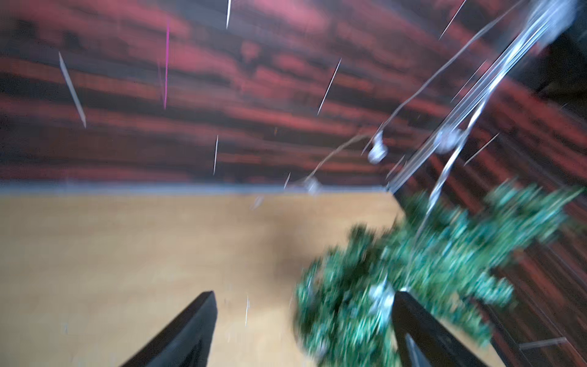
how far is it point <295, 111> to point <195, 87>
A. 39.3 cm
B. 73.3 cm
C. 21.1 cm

C. 21.1 cm

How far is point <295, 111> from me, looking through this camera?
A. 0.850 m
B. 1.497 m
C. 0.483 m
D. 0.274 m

C. 0.483 m

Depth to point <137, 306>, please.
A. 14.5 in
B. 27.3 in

A. 14.5 in

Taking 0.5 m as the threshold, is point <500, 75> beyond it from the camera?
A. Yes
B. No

A. Yes

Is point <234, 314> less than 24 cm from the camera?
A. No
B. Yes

A. No

